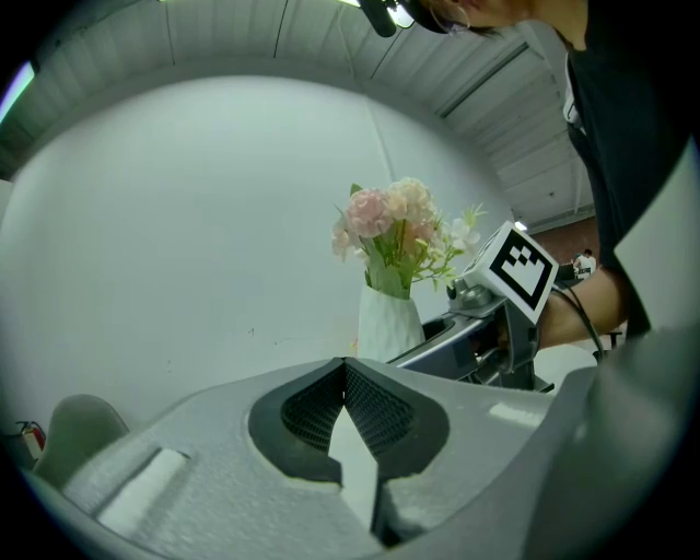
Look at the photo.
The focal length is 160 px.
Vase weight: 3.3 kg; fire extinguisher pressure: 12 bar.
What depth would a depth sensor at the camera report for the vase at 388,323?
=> About 14.2 cm.
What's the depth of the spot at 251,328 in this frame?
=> About 37.2 cm.
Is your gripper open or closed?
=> Your question is about my gripper, and its fingertips look closed together.
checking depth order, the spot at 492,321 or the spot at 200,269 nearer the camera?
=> The spot at 492,321.
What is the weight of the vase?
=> The vase weighs 3.3 kg.
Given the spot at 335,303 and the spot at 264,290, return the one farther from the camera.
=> The spot at 335,303.
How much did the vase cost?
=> I can't tell the vase's price from the photo.
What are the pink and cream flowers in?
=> A white vase.
